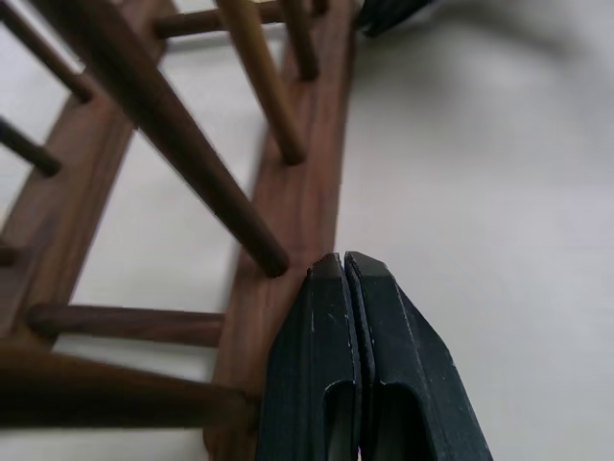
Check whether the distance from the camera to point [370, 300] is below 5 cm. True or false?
False

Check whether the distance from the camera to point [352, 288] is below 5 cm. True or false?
False

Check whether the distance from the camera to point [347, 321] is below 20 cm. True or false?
True

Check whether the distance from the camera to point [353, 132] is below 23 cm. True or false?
True

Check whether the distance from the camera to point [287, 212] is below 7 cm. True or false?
False

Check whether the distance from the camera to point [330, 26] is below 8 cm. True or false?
False

